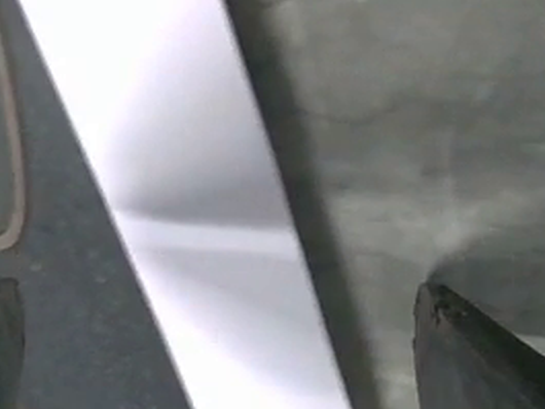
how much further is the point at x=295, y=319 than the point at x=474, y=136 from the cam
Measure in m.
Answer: Roughly 0.032m
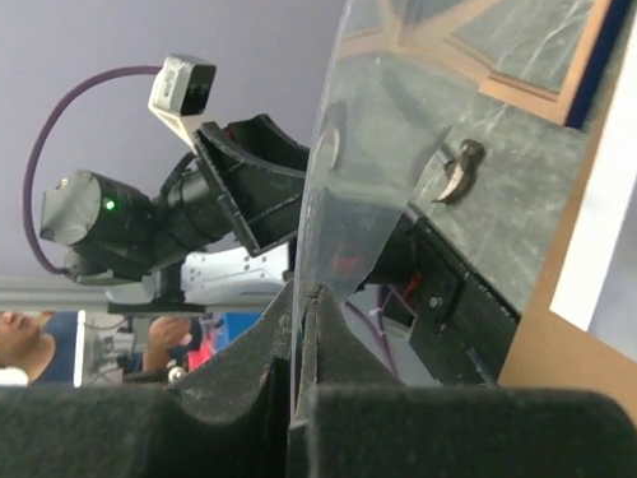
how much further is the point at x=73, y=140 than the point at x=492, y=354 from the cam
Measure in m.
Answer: Roughly 0.242m
